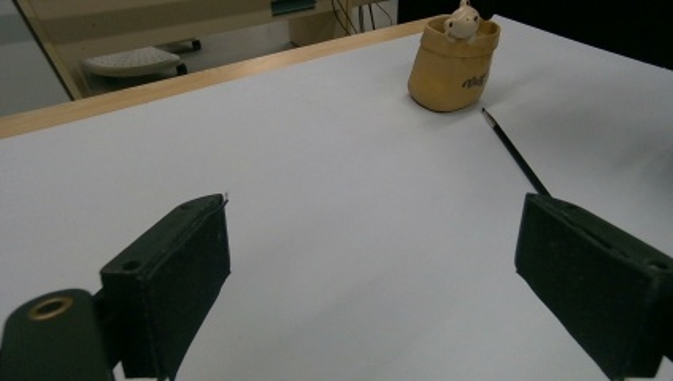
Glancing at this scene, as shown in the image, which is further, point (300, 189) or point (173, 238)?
point (300, 189)

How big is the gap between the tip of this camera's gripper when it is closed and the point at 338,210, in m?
0.151

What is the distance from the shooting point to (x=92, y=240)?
0.240 metres

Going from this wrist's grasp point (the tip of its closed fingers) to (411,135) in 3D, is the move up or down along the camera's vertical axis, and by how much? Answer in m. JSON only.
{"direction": "up", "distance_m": 0.061}

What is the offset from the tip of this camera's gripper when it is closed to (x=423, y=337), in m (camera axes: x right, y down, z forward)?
(0.038, 0.075, 0.078)

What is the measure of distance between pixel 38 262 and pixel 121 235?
50 millimetres

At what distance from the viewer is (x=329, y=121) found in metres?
0.357

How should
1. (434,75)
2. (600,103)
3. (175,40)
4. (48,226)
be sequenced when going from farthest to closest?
1. (175,40)
2. (600,103)
3. (434,75)
4. (48,226)

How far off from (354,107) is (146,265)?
338 millimetres

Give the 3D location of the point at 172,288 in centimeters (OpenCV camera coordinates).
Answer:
(-3.2, 1.9, 6.7)

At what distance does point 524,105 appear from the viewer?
0.382 meters

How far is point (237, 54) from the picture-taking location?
6.535ft

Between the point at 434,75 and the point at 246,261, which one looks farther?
the point at 434,75

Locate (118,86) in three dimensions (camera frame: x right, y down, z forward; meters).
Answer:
(-1.096, -0.521, 1.713)

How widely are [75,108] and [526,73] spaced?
562 mm

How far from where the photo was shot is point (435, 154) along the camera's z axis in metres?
0.315

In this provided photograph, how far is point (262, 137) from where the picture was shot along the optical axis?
33.5 cm

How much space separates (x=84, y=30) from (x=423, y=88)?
1306mm

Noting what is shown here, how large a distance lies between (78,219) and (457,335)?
0.898 feet

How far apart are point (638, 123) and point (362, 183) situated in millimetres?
310

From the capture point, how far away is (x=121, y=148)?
1.047 ft

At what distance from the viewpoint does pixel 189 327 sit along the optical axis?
0.246ft

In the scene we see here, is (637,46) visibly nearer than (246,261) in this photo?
No

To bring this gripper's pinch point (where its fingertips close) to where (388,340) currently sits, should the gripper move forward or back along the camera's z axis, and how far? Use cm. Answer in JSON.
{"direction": "forward", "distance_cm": 7.7}

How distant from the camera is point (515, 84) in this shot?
42.1 centimetres

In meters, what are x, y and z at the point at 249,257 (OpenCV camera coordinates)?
(-0.058, 0.045, 0.231)

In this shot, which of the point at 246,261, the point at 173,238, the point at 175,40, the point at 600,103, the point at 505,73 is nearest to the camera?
the point at 173,238
